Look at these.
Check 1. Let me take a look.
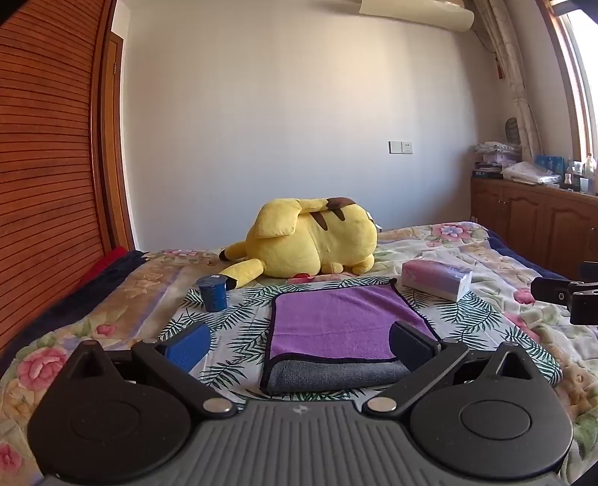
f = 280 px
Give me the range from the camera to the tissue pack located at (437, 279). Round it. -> Approx. 0.55 m
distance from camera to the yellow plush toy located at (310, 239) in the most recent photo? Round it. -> Approx. 0.76 m
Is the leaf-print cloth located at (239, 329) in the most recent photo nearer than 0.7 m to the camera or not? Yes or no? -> Yes
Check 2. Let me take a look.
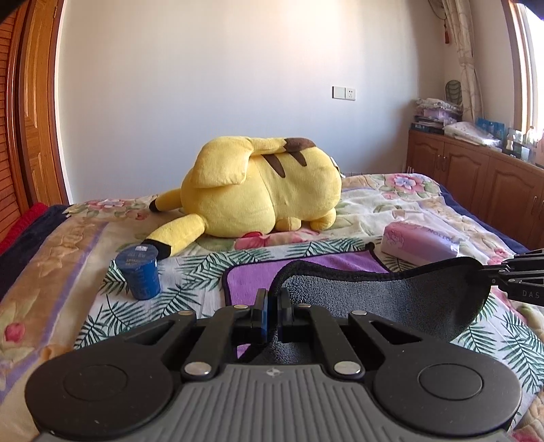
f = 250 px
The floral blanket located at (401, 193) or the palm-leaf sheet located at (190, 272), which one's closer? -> The palm-leaf sheet
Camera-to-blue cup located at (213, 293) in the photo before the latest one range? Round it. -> Approx. 0.55 m
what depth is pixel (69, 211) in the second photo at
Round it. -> Approx. 0.58 m
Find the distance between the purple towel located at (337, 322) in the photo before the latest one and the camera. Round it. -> Approx. 0.49 m
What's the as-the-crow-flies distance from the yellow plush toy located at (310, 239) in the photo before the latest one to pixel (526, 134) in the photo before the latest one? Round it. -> Approx. 1.68 m
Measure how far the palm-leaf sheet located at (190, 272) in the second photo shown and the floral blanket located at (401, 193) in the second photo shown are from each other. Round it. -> Approx. 0.76 m
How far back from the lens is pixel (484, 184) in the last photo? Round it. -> Approx. 1.02 m
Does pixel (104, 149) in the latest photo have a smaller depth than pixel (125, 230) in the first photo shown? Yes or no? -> Yes
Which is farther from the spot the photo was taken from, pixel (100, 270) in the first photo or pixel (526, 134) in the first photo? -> Pixel (526, 134) in the first photo
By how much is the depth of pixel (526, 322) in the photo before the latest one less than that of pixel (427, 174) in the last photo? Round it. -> 1.05 m
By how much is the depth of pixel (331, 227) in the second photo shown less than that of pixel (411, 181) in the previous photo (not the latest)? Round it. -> 1.09 m
